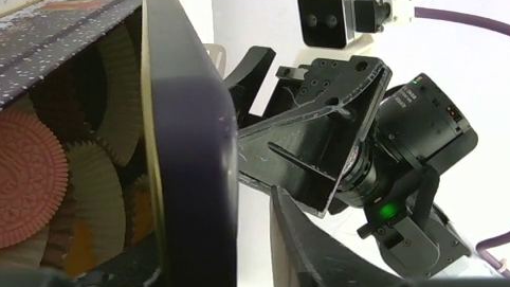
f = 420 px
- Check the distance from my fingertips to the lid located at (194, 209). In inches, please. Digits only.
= 3.4
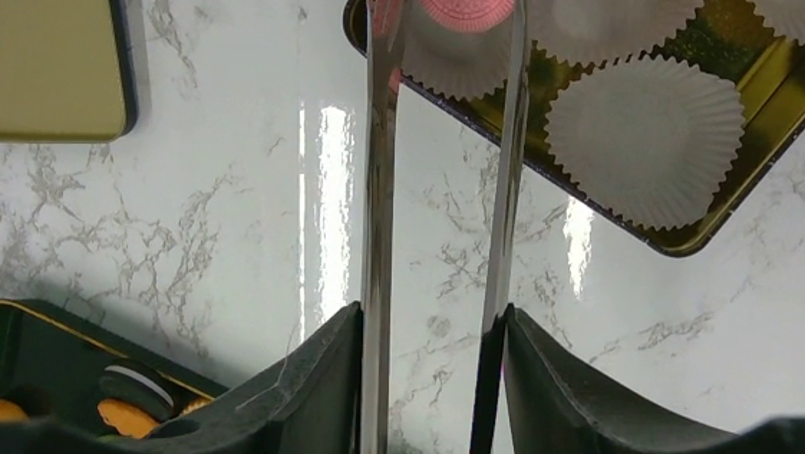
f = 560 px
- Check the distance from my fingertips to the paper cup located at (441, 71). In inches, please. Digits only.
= 4.7
